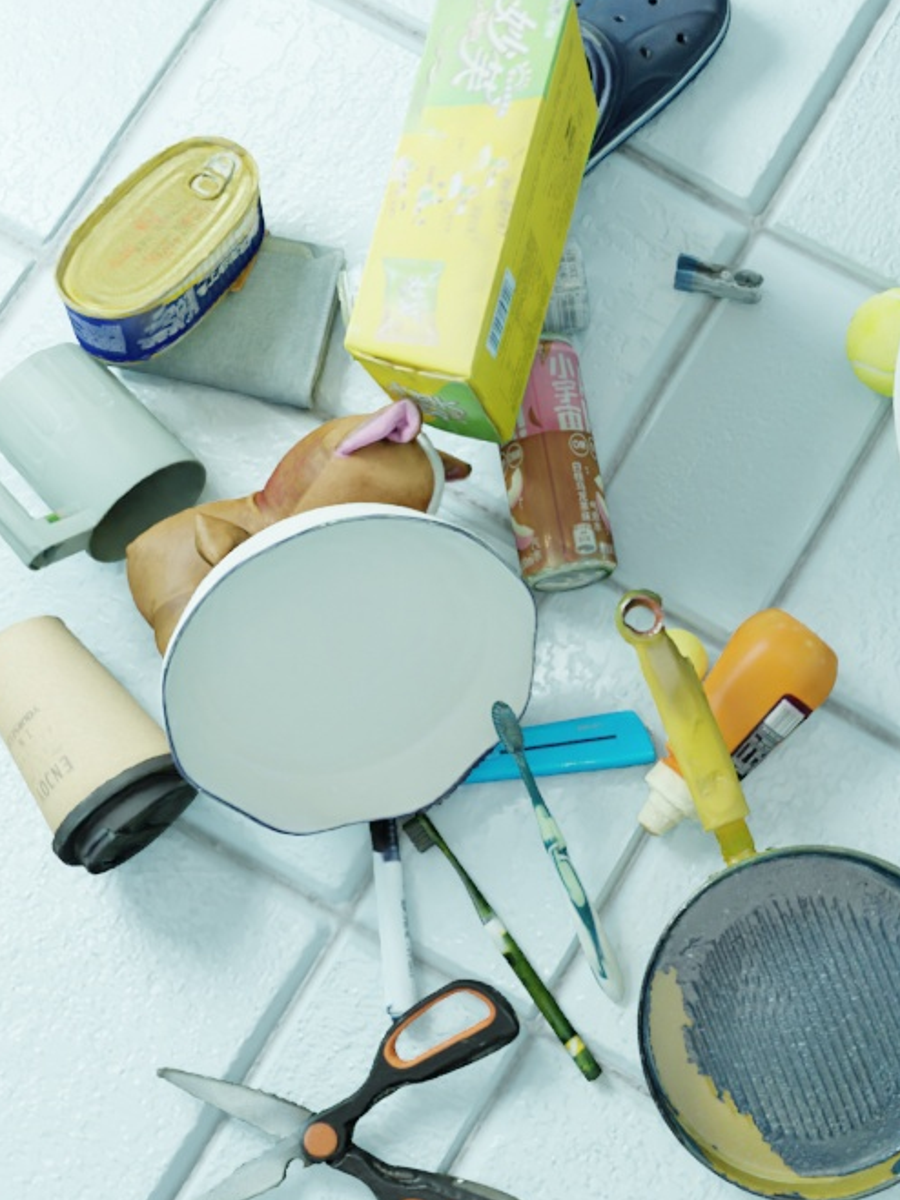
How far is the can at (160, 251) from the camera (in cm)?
97.1
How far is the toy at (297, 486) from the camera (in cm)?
93.7
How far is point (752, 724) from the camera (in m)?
0.940
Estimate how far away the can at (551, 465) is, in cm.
99.6
